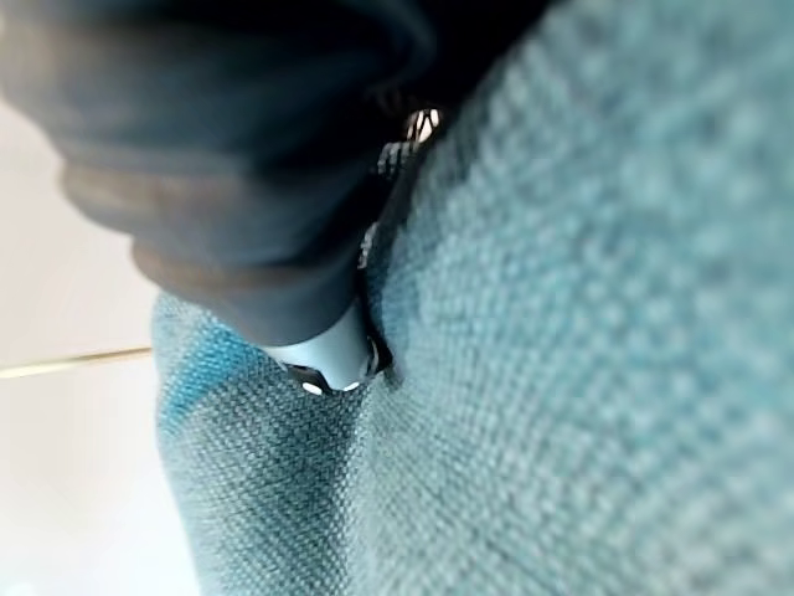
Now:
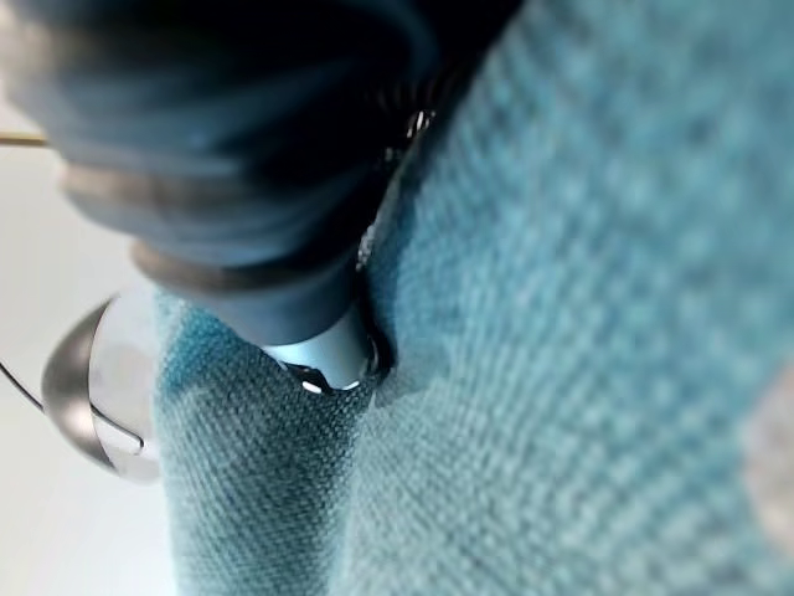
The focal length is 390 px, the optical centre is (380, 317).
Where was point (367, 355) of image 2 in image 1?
moved
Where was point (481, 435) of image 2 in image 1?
moved
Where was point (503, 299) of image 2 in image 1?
moved
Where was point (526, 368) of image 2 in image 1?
moved
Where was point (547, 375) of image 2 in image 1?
moved
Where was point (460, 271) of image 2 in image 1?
moved
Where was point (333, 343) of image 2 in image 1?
moved
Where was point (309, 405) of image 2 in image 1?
moved
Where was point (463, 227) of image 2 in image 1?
moved
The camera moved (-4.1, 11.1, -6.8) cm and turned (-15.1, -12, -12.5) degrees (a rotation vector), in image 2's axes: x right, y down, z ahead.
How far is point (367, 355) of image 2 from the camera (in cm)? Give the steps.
In image 1: it moved, so can't triangulate
Depth by eye ≈ 10.1 cm
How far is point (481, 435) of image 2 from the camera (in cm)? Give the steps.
In image 1: it moved, so can't triangulate
Depth by eye ≈ 7.7 cm
